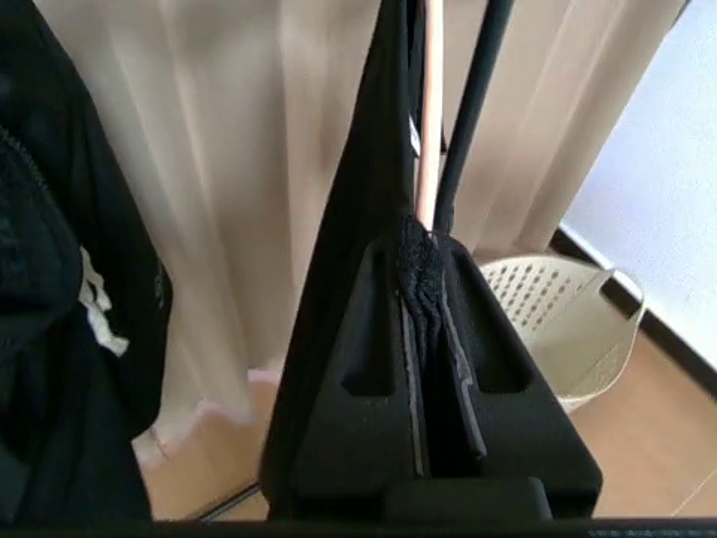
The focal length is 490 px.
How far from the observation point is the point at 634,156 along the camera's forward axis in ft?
3.81

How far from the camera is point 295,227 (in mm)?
858

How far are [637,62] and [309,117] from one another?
0.74 meters

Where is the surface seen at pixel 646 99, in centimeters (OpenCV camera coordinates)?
(65.5, -38.6, 105.8)

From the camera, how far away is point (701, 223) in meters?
1.13

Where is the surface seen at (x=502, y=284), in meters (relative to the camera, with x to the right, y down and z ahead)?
(0.386, 0.041, 1.266)

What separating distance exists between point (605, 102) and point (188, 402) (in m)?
1.16

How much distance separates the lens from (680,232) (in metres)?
1.18

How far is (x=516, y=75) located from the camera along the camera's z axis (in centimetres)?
83.0

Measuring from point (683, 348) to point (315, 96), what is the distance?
1328mm

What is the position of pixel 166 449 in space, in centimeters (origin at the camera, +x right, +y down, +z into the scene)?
(-44.6, 42.1, 114.5)

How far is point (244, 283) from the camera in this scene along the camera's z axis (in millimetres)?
902

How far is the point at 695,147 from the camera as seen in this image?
103.6 cm

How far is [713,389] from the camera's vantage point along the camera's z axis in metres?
1.35

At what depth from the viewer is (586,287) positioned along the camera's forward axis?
3.958 feet
